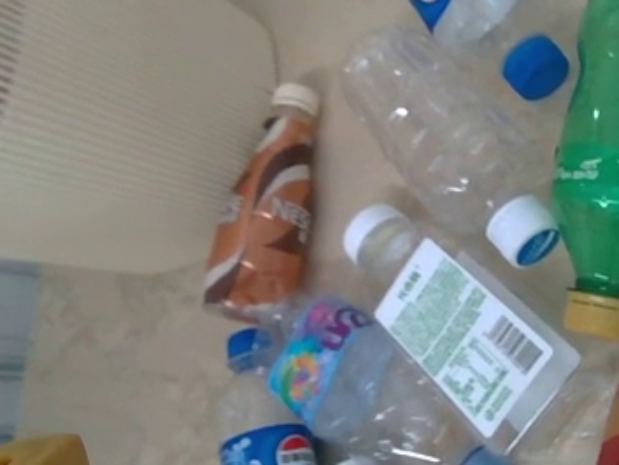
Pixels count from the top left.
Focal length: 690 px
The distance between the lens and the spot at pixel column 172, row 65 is forty-five centimetres.
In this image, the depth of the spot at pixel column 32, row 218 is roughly forty-three centimetres.
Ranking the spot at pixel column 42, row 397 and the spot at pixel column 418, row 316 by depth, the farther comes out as the spot at pixel column 42, row 397.
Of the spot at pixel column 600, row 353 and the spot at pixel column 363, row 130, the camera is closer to the spot at pixel column 600, row 353.
